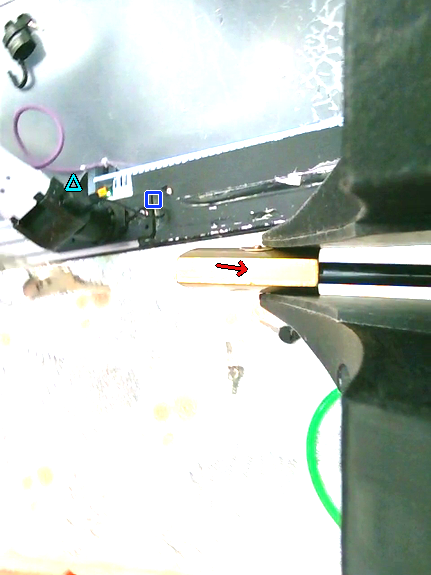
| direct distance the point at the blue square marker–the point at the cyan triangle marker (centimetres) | 17 |
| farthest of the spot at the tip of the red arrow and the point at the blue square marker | point at the blue square marker |
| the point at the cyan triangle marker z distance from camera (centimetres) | 66 |
